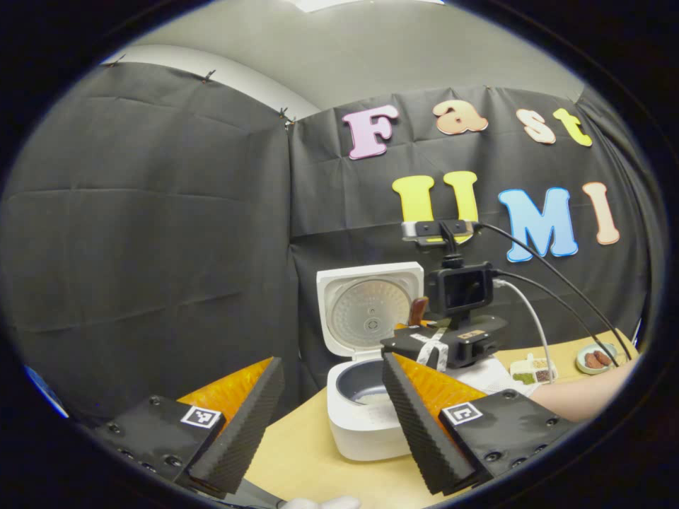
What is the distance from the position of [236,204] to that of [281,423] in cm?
84.7

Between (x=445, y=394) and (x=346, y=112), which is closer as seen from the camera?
(x=445, y=394)

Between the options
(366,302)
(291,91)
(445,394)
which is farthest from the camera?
(291,91)

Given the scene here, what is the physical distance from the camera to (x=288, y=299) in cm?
100.3

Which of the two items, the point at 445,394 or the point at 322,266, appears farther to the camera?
the point at 322,266

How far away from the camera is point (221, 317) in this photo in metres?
0.696

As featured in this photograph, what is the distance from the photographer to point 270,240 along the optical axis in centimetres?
95.9

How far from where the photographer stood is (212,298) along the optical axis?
0.679 m

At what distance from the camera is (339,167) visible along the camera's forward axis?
3.338 feet

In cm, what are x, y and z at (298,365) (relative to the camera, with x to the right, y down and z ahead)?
(-19.6, 62.3, 98.3)

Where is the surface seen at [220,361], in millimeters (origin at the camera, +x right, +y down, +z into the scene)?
(-426, 439, 647)

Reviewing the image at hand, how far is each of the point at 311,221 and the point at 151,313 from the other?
80.0 centimetres

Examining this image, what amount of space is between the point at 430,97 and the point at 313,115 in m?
0.677

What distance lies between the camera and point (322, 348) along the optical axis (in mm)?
1003

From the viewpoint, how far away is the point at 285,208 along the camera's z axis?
1.063 metres

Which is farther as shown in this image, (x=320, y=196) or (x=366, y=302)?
(x=320, y=196)

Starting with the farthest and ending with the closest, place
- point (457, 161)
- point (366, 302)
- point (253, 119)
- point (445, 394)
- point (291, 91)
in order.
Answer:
point (291, 91)
point (253, 119)
point (457, 161)
point (366, 302)
point (445, 394)

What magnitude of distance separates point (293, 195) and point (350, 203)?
12.17 inches

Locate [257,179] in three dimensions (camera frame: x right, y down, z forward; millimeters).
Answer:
(-366, -385, 923)

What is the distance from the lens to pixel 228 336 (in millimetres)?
702

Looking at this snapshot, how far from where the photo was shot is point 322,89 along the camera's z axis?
76.06 inches

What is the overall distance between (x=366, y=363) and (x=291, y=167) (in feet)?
3.582

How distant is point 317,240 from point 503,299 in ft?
2.815
